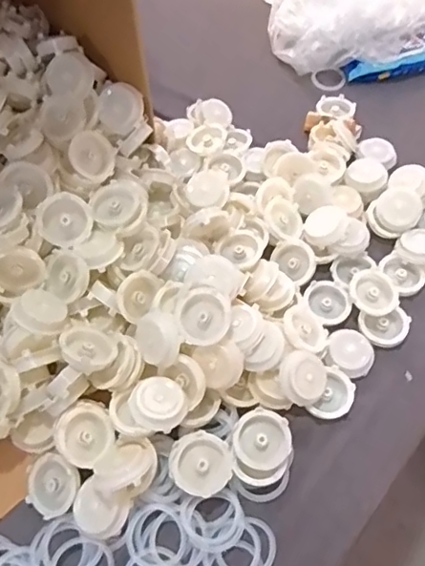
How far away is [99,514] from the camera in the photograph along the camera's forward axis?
0.516 meters

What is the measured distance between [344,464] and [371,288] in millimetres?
210

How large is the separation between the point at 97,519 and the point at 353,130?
2.100 feet

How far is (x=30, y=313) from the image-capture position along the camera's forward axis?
0.559 metres

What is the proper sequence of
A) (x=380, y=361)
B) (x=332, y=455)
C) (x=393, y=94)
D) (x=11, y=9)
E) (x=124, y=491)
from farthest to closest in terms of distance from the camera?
(x=393, y=94) → (x=11, y=9) → (x=380, y=361) → (x=332, y=455) → (x=124, y=491)

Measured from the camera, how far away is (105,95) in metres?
0.660

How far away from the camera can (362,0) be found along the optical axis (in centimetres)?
90.2

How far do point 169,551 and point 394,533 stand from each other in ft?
2.909

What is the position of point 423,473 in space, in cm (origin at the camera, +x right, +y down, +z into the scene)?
(50.0, 45.3, 126.8)

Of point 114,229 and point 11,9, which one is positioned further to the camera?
point 11,9

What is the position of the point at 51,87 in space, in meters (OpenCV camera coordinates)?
(-0.193, -0.234, 0.657)

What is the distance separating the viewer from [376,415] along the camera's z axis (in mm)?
594

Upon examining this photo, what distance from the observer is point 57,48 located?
25.26 inches

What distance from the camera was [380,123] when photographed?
2.800 ft

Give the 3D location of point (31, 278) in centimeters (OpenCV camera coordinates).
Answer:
(-19.6, -0.5, 59.8)

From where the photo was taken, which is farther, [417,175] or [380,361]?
[417,175]

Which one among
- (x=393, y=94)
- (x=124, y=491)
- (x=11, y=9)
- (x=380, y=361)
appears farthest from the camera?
(x=393, y=94)

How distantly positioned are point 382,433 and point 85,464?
1.017 feet

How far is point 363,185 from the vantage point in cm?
74.6

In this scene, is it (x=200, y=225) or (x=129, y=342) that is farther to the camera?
(x=200, y=225)

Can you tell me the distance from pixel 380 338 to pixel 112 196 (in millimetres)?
361

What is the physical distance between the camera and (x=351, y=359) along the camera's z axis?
2.023ft

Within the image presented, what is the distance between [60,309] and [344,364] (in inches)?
12.59
